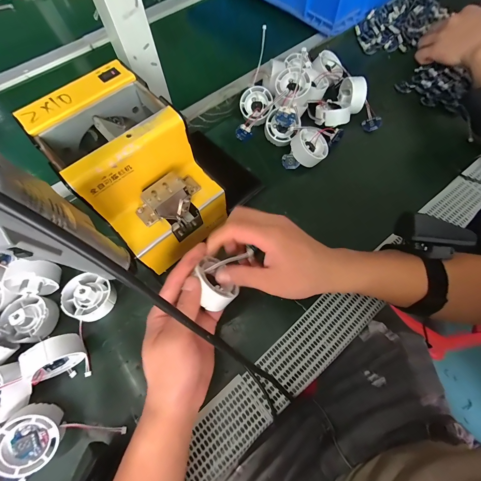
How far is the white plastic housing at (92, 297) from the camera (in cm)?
30.0
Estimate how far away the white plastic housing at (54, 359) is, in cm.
27.3
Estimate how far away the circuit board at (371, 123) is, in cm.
42.4
